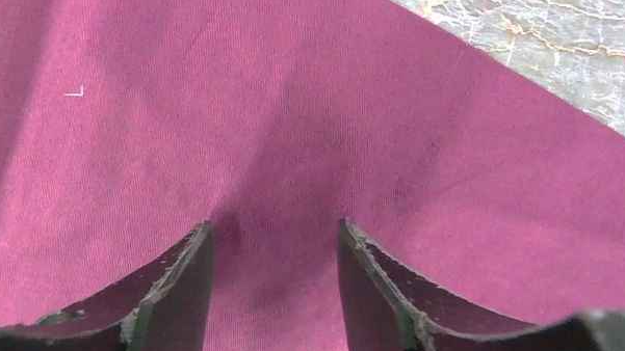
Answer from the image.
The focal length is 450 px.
Question: Tell me if the tool tip is pointed at the cloth at 283,110 with no more than 5 centimeters of miss.
(A) Yes
(B) No
Answer: (A) Yes

Question: Tell me how far into the scene the cloth at 283,110 sits, measured from the camera.
(A) 15.1 centimeters
(B) 27.8 centimeters
Answer: (A) 15.1 centimeters

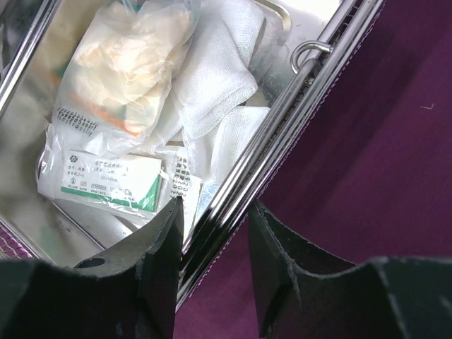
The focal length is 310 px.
Question: Tell me how far into the scene the purple cloth at 395,183 sits, measured from the camera.
(A) 3.9 centimeters
(B) 1.9 centimeters
(C) 8.2 centimeters
(D) 17.0 centimeters
Answer: (D) 17.0 centimeters

